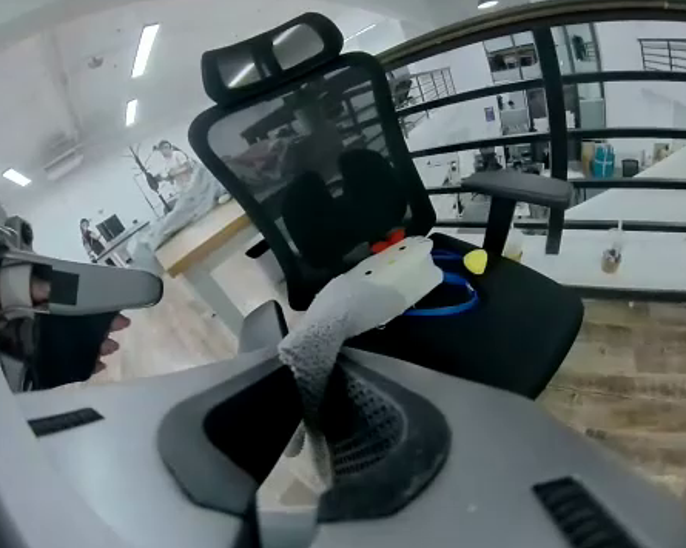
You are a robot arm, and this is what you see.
The armrest located at (520, 190) is how far from the surface at (174, 223)? -> 966 mm.
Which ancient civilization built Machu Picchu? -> The Inca
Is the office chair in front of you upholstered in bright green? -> No, the office chair is black.
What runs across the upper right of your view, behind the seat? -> It is a dark railing with horizontal bars.
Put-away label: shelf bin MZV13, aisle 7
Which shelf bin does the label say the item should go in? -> MZV13
How far away from the viewer does the chair located at (313, 173) sit? -> 510 mm.
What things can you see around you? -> I can see an office chair, a white textured item in my gripper, blue, yellow and red objects on the seat, a railing, a wooden-edged desk, ceiling lights and people in the background.
